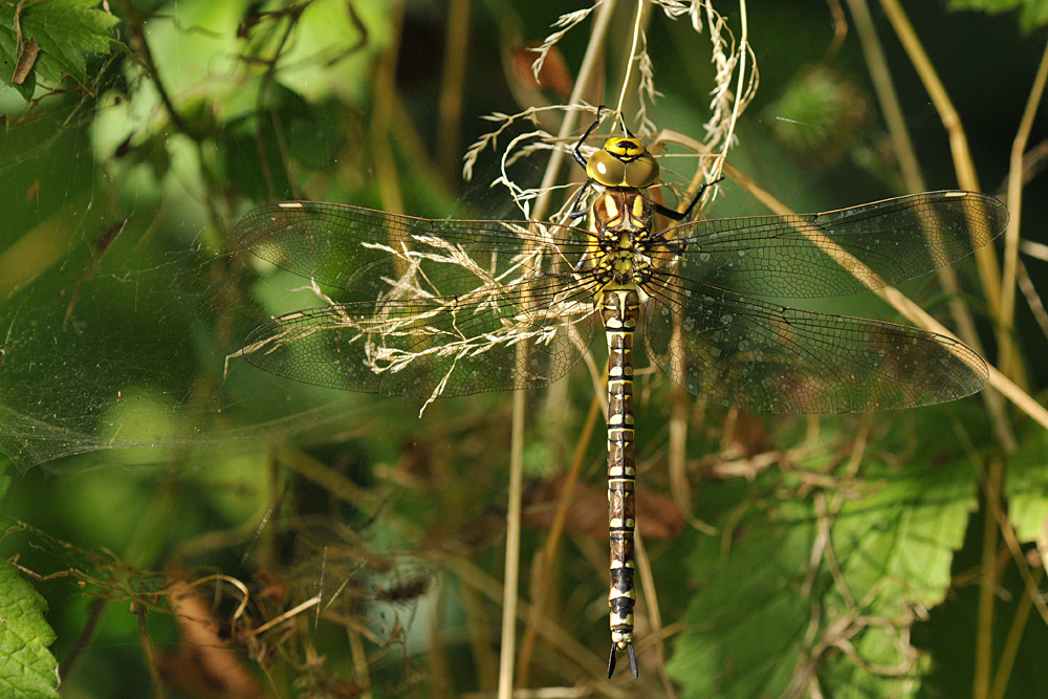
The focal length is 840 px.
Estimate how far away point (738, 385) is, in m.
0.118
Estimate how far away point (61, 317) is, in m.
0.102
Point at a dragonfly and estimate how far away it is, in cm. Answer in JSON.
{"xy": [623, 290], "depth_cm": 11.7}
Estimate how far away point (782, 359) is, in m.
0.115
